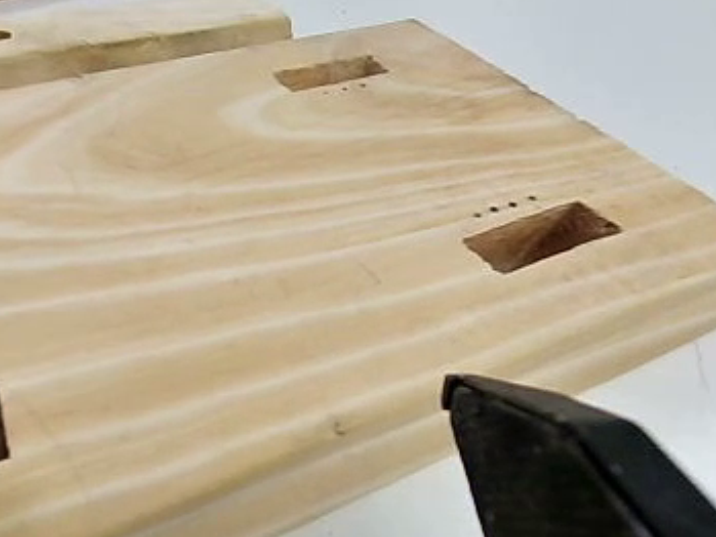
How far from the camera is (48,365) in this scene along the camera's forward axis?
0.113m

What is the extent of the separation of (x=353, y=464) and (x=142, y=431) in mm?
43

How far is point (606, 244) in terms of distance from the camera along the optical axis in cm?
17.4

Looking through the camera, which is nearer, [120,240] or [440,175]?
[120,240]

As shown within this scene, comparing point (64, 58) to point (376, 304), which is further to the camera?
point (64, 58)

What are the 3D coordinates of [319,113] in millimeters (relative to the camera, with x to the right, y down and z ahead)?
(-13, -48, 202)

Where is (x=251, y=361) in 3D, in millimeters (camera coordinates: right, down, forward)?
(-22, 19, 124)

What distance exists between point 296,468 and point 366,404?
0.019 m

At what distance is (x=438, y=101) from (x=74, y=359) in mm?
148

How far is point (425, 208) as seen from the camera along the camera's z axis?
17.3 centimetres

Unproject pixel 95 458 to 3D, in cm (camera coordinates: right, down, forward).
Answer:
(-4.6, 3.3, 10.1)

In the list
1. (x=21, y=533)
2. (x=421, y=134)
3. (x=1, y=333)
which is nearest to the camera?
(x=21, y=533)

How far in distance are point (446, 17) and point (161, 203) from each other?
22.2 centimetres

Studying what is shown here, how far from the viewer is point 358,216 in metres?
0.166

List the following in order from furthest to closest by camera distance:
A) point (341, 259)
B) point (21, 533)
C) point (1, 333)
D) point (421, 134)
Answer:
point (421, 134)
point (341, 259)
point (1, 333)
point (21, 533)

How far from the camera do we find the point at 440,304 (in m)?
0.146

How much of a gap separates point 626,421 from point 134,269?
10.3 cm

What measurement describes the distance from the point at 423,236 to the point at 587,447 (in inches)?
3.81

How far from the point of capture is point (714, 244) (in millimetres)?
181

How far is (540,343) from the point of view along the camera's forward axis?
0.475 ft

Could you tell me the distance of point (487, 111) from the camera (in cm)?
21.6

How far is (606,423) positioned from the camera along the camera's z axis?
7.5 centimetres

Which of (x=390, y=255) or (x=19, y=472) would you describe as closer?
(x=19, y=472)
